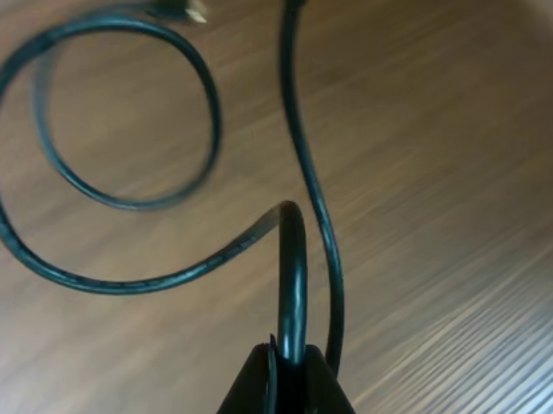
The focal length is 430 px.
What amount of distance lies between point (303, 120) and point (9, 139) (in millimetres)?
280

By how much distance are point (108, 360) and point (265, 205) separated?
7.30 inches

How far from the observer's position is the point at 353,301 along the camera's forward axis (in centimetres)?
38.0

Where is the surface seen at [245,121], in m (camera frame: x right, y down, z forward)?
(-0.030, -0.084, 0.429)

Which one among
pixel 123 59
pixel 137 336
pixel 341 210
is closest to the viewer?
pixel 137 336

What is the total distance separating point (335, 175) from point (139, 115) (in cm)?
20.0

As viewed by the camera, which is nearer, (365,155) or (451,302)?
(451,302)

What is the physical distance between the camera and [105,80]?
43.6 cm

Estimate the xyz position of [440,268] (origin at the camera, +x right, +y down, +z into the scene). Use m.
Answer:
(0.151, 0.056, 0.393)

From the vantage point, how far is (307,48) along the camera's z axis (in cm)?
46.1

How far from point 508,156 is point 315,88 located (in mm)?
210

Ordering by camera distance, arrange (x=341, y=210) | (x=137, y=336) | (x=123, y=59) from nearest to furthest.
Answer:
1. (x=137, y=336)
2. (x=341, y=210)
3. (x=123, y=59)

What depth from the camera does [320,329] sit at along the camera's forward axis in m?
0.371

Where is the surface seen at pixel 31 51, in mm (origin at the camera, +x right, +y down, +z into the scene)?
(-249, -159, 443)

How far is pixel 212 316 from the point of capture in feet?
1.213

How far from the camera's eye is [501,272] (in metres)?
0.395

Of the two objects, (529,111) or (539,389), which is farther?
(529,111)

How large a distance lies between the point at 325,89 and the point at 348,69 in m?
0.036

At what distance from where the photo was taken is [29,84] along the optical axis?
1.414 feet

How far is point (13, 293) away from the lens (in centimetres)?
36.7

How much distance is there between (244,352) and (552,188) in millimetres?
341

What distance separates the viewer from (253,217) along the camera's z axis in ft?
1.308

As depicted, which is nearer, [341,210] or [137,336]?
[137,336]
